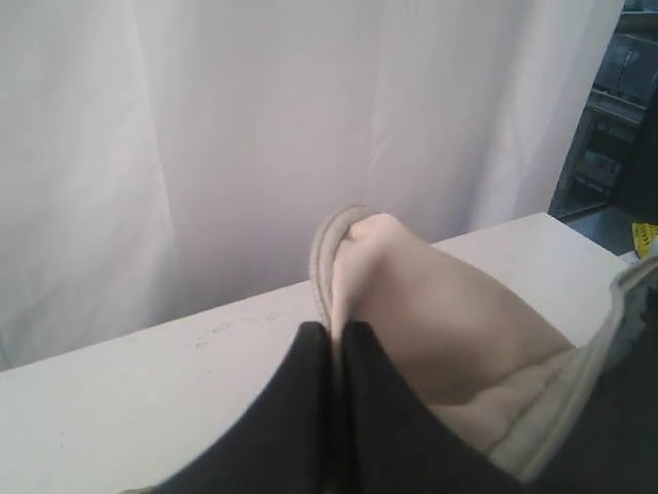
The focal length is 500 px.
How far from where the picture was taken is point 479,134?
2.275ft

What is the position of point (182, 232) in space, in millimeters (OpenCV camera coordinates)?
(-153, 9, 536)

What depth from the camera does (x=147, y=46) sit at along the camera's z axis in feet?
1.419

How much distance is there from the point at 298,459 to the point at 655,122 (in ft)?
8.061

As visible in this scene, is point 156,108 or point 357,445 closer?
point 357,445

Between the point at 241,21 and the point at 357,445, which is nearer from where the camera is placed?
the point at 357,445

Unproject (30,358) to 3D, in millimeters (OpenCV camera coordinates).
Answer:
(-301, 137, 519)

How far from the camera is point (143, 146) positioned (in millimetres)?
474

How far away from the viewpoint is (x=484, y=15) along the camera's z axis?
589mm

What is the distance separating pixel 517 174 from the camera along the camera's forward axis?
749mm

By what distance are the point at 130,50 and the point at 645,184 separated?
2.277m

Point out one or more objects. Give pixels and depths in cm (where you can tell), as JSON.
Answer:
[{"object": "white curtain", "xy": [257, 134], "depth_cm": 52.1}, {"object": "bag", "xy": [442, 320]}]

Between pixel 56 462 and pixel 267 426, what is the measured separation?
36.9 centimetres

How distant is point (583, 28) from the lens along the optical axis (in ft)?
2.108

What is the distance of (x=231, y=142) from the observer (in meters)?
0.512

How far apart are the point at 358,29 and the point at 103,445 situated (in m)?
0.434

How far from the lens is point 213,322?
0.496 m

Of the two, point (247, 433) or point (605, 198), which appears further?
point (605, 198)
